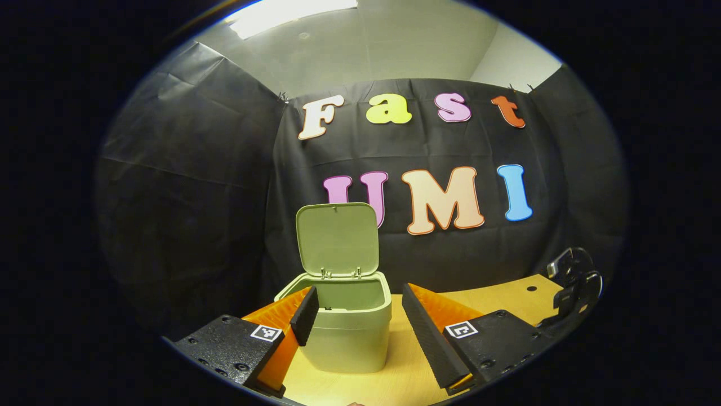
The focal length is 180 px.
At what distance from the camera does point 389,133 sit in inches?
30.12

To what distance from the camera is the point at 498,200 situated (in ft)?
2.01

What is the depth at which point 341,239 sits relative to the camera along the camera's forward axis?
405 millimetres

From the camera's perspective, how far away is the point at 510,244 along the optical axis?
58.6 centimetres

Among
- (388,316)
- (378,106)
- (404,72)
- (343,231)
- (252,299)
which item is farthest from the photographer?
(404,72)

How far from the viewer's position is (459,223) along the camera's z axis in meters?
0.66

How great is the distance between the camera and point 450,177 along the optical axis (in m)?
0.68

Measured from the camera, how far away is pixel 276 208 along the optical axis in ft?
2.93

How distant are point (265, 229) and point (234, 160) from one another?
43.1 cm

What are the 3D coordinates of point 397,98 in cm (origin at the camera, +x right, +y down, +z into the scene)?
(19.6, -63.2, 76.3)

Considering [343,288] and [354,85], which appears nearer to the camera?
[343,288]

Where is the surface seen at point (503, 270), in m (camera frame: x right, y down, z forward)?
(0.674, 0.342, 0.591)

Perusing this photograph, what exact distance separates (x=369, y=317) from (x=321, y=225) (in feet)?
0.81

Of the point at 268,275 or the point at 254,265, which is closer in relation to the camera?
the point at 254,265

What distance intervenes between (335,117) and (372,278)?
0.87 m

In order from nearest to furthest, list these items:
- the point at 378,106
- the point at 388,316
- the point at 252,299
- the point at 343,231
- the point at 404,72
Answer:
1. the point at 388,316
2. the point at 343,231
3. the point at 252,299
4. the point at 378,106
5. the point at 404,72

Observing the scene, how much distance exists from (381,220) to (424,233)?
193 mm

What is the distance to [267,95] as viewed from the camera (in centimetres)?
74.2

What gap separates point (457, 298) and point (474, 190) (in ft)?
1.72

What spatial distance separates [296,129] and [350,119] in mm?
319

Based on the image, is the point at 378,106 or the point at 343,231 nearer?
the point at 343,231

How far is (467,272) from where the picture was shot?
646 mm

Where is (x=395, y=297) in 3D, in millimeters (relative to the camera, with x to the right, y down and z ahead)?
(152, 449, 683)
